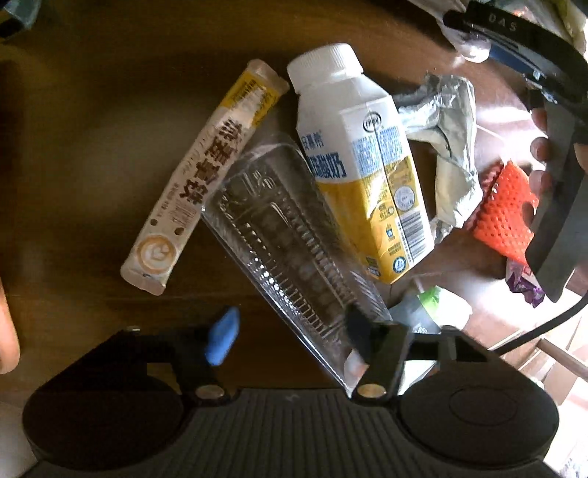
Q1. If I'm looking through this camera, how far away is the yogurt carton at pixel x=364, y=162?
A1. 13.2 centimetres

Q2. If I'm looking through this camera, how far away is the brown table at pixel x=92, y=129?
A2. 12.6 centimetres

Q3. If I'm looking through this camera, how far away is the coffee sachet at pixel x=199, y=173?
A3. 14.7 centimetres

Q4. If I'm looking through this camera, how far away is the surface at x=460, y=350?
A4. 7.7 centimetres

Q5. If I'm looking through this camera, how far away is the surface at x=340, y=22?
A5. 14.8 centimetres

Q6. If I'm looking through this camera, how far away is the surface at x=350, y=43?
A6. 15.5 centimetres

